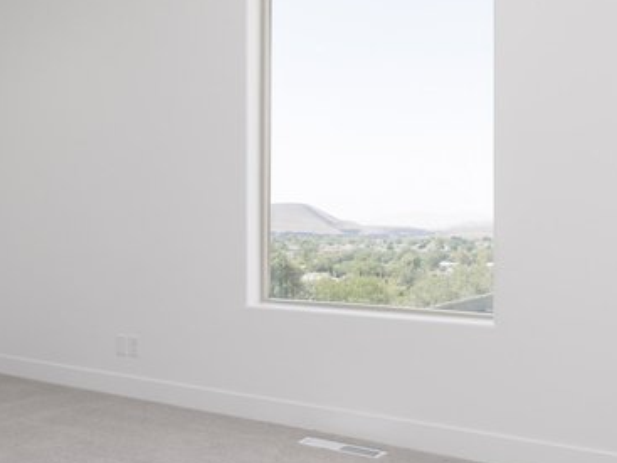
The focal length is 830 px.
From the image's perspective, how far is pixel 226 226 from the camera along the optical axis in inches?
185

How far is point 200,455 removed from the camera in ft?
12.6

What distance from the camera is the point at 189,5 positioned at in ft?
15.7

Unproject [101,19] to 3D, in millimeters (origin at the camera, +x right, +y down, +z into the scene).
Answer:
(-1316, -1357, 5116)

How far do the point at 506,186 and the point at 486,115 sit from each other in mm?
416

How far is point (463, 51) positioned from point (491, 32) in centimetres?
18

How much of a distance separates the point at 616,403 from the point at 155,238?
2494mm

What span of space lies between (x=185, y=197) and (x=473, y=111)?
161 centimetres

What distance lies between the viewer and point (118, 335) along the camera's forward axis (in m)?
5.09

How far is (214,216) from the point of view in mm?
4730

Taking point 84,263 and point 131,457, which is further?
point 84,263

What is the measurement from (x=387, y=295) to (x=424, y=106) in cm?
97

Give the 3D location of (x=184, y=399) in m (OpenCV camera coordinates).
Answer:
(-0.74, 0.98, 4.84)

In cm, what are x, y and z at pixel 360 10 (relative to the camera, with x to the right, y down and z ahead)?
(24, -117, 457)

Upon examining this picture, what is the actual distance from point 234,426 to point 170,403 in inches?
24.9

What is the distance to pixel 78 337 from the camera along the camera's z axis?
524 centimetres

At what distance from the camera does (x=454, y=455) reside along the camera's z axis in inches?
160

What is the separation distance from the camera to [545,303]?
390 cm

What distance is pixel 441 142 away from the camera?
4.35 m

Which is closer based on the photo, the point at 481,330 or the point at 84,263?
the point at 481,330

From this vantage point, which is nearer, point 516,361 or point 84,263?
point 516,361
